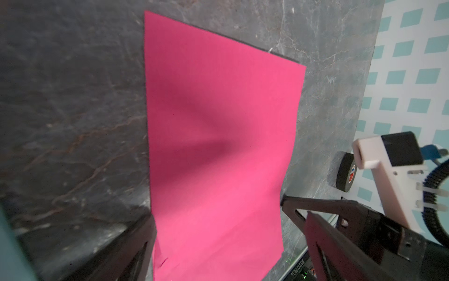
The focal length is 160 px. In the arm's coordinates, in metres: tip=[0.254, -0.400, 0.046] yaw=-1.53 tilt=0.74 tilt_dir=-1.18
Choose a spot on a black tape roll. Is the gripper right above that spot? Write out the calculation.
Black tape roll: pixel (345, 170)
Spot straight below the gripper: (200, 200)
Error right in the picture ≈ 0.363 m
Error up in the picture ≈ -0.081 m, ignoring height (the point only appears above the landing spot because of the viewpoint)
Picture right, in the arm's axes = (cos(yaw), sin(yaw)) = (cos(-1.53), sin(-1.53)) = (0.041, -0.999)
Picture up, in the arm's axes = (-sin(yaw), cos(yaw)) = (0.999, 0.041)
Move = error right * picture right + error up * picture up = 0.363 * (0.041, -0.999) + (-0.081) * (0.999, 0.041) = (-0.066, -0.366) m
Goal = tip + move = (0.254, -0.400) + (-0.066, -0.366) = (0.188, -0.766) m
Distance to move = sqrt((-0.066)^2 + (-0.366)^2) = 0.372 m
Lined up (within 0.02 m)? 0.372 >= 0.02, so no
